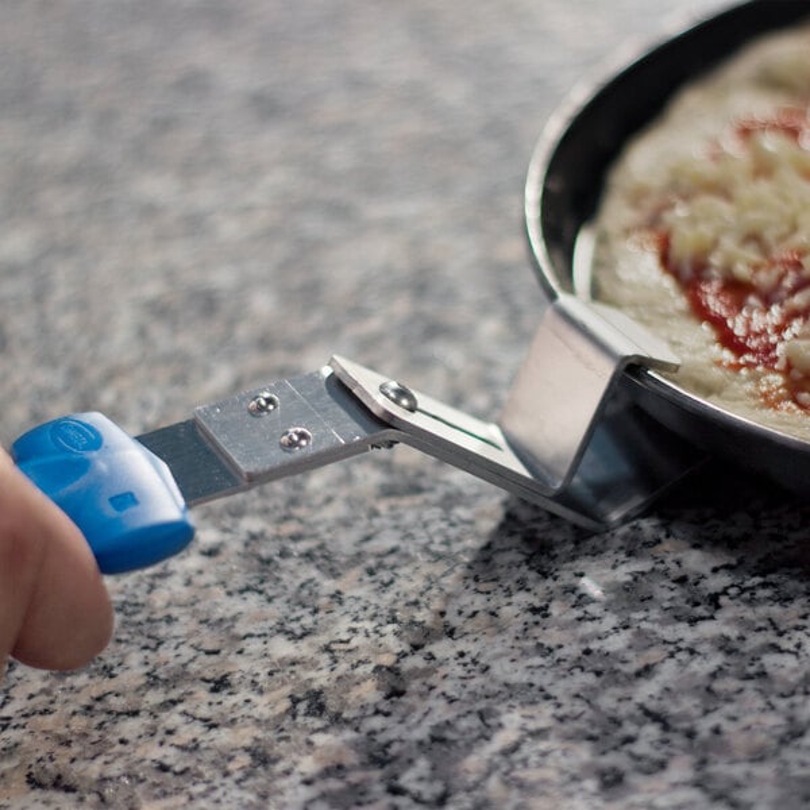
1. What's the depth to the blue rubber grip?
The blue rubber grip lies at roughly 37.8 cm from the camera.
2. What's the range from the camera to the spot at pixel <326, 581>?
The distance from the camera to the spot at pixel <326, 581> is 45.7 cm.
3. The blue rubber grip at <107, 489> to the metal gripper arm at <509, 454>, how far?
Taking depth into account, the blue rubber grip at <107, 489> and the metal gripper arm at <509, 454> are 10.0 cm apart.
4. Could you estimate how far the metal gripper arm is from the camera?
From the viewpoint of this photo, the metal gripper arm is 43.4 cm away.
5. Give me the range from the camera to the spot at pixel <307, 563>.
Measured from the camera, the spot at pixel <307, 563> is 46.4 cm away.
6. How far would I have to move to get from the spot at pixel <517, 682> to the spot at pixel <326, 581> in a straight line?
The distance separating the spot at pixel <517, 682> and the spot at pixel <326, 581> is roughly 6.3 cm.
7. What is the depth value of the spot at pixel <517, 682>?
The spot at pixel <517, 682> appears at a camera distance of 41.5 cm.
